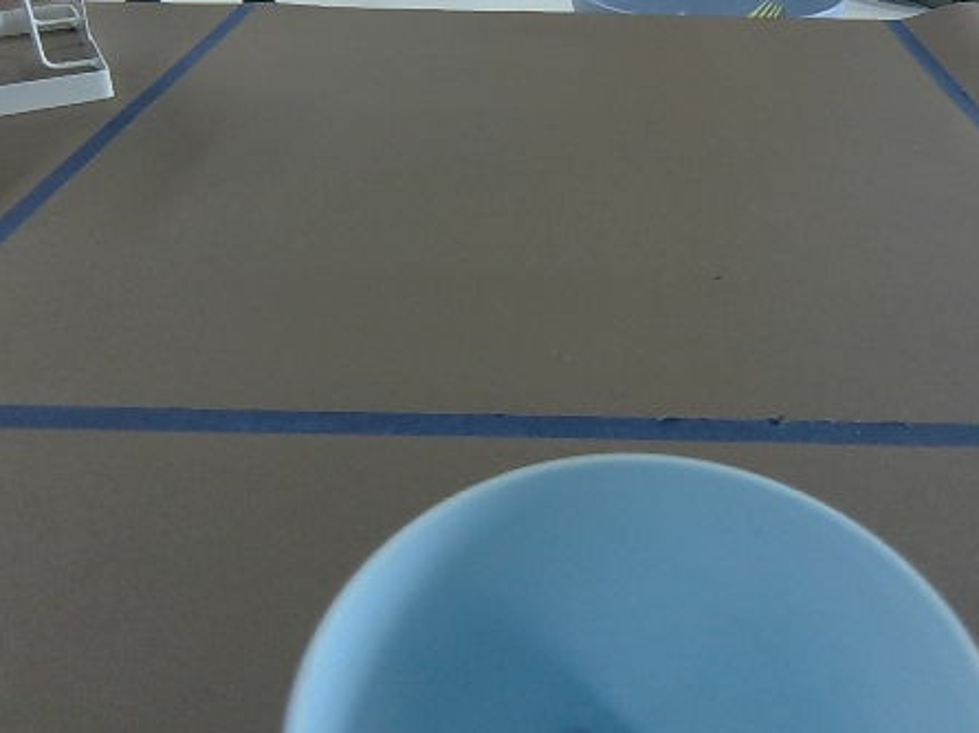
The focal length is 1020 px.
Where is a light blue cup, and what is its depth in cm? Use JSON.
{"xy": [599, 595], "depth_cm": 14.2}
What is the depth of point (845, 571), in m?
0.129
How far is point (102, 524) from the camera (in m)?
0.247
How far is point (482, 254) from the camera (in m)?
0.367
